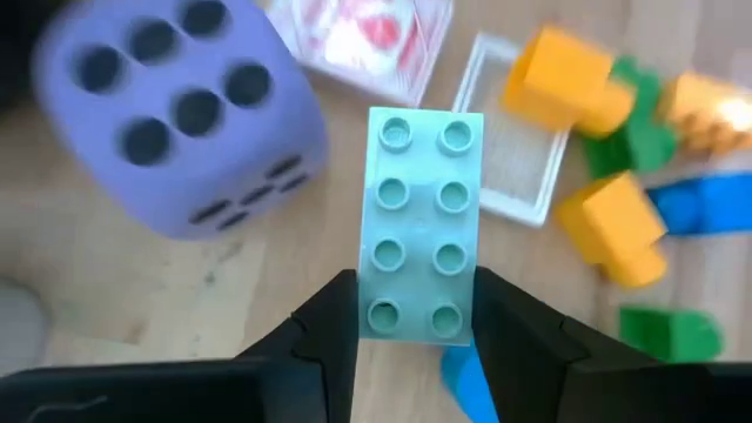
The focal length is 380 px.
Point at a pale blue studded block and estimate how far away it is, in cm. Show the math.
Location: (417, 241)
Edge pixels: (412, 340), (427, 109)
Span in pixels = sqrt((427 - 412)^2 + (340 - 109)^2) = 231 px
Physical span ≈ 5.9 cm
Distance from the camera = focal length * physical span / span in pixels = 380 * 5.9 / 231 = 9.7 cm
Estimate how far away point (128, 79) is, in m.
0.124
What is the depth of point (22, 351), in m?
0.172
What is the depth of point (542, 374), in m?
0.065
